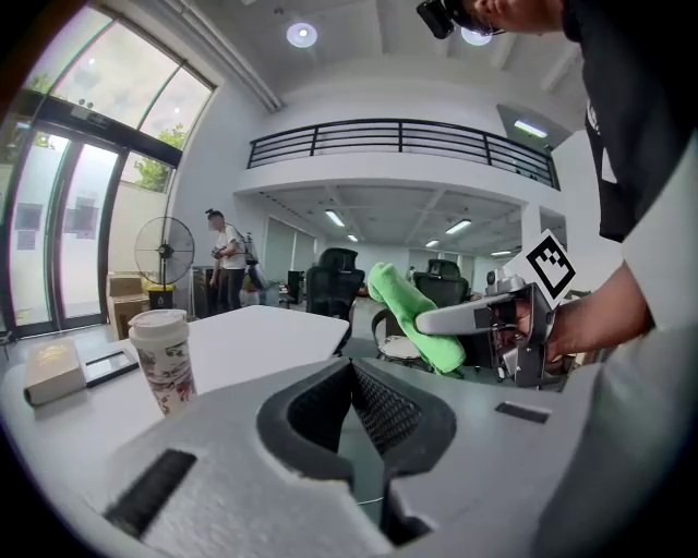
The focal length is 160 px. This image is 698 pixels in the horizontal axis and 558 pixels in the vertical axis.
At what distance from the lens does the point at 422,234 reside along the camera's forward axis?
16.320 ft

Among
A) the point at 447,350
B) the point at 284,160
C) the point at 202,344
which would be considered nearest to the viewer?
the point at 447,350

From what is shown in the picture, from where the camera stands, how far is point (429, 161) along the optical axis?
1.998 meters

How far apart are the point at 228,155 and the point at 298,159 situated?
1.615 m

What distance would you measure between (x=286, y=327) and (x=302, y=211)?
4972 millimetres

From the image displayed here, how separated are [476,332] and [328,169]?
292.6 cm

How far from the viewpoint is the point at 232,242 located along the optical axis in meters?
1.714

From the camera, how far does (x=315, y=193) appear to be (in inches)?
137.49

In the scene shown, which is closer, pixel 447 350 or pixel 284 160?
pixel 447 350

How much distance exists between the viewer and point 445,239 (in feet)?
15.824

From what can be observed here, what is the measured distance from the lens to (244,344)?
1.539 feet

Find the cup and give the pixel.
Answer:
[164, 361]

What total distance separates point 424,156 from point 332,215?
2.601 m

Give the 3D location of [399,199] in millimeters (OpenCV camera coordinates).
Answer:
(1086, -1666, 3256)

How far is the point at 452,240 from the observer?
4950 millimetres

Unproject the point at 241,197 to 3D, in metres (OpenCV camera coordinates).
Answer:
(-2.383, -1.774, 3.065)

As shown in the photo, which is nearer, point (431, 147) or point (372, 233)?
point (431, 147)

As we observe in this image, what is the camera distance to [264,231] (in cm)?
398.8
